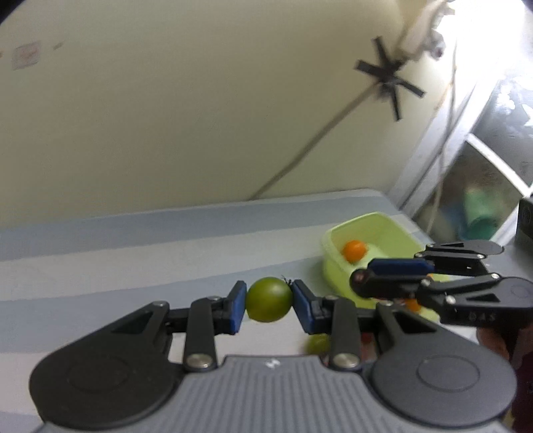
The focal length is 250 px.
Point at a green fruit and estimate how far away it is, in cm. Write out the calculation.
Location: (269, 298)
Endpoints: (269, 276), (269, 321)
Size in the image = 321 - 276 = 45 px
True size ~ 2.7 cm
Distance = focal length * true size / size in the image = 250 * 2.7 / 45 = 15.0 cm
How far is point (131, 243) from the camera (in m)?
0.264
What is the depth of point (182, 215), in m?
0.332
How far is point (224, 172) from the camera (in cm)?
34.6
